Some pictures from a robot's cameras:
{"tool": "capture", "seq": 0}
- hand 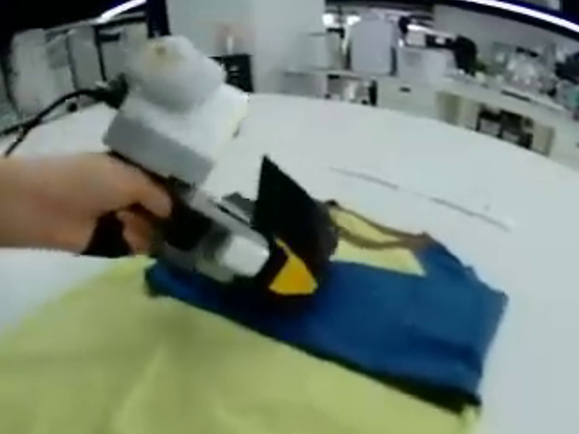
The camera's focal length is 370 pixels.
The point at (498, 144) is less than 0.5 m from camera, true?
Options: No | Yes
No
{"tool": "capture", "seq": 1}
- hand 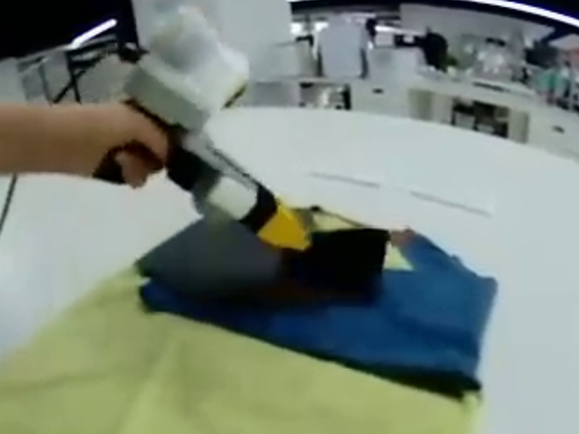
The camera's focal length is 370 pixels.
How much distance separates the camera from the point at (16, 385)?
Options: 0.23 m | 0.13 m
0.23 m
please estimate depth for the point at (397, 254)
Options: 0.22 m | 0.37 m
0.37 m
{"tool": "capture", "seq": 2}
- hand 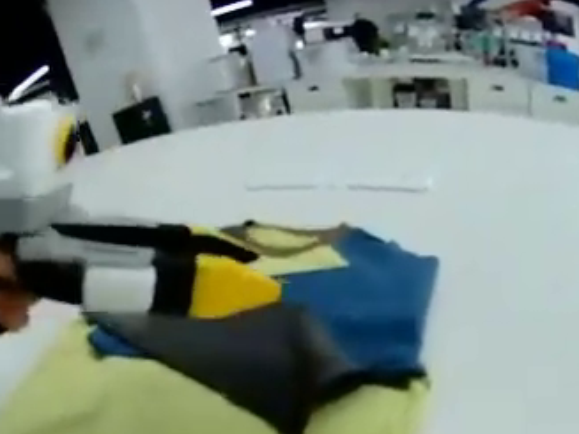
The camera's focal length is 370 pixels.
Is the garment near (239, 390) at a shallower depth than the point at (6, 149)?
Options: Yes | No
No
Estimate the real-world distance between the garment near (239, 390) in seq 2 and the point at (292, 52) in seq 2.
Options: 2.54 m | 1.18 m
2.54 m
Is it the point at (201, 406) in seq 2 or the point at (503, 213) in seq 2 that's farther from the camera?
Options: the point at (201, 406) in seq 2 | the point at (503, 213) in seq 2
the point at (503, 213) in seq 2
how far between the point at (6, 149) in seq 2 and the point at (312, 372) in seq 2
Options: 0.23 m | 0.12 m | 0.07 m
0.23 m
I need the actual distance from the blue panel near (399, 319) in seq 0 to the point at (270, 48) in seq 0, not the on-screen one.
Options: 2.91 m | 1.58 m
2.91 m
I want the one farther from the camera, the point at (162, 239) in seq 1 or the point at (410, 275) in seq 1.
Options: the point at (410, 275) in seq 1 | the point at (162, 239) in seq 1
the point at (162, 239) in seq 1
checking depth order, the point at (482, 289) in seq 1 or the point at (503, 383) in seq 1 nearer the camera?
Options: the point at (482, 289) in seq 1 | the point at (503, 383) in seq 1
the point at (503, 383) in seq 1
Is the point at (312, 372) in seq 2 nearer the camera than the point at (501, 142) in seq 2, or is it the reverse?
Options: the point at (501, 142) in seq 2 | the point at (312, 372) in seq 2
the point at (312, 372) in seq 2
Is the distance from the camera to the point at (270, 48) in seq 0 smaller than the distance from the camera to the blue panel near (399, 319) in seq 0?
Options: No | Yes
No
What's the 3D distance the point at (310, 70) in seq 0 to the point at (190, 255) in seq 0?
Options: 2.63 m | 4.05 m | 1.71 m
2.63 m
